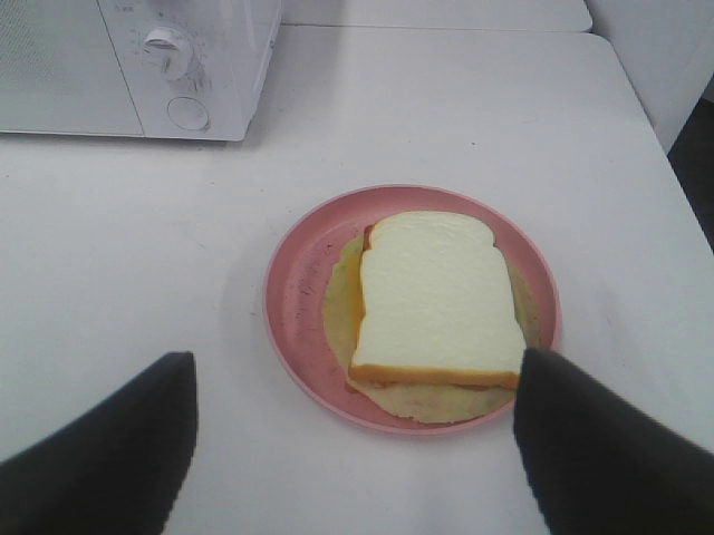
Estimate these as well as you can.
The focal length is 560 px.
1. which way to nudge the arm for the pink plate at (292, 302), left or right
Left.
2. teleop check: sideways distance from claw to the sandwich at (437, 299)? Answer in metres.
Right: 0.057 m.
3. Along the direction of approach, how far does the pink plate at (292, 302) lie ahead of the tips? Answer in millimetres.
273 mm.
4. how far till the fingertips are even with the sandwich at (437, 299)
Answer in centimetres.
22.4 cm.
